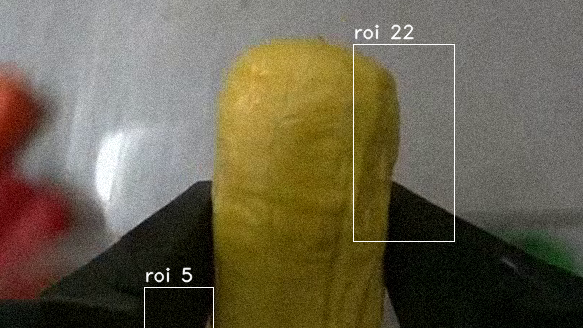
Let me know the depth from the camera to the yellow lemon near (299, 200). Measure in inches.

From the lens, the yellow lemon near (299, 200) is about 3 inches away.

